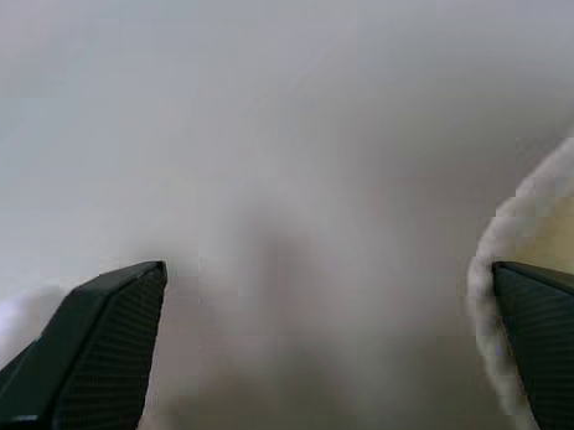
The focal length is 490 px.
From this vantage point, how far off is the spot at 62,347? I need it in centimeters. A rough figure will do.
6
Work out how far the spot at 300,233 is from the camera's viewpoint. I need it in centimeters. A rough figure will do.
15
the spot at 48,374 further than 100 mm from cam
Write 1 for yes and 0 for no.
0
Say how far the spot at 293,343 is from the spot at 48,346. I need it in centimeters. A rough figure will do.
8
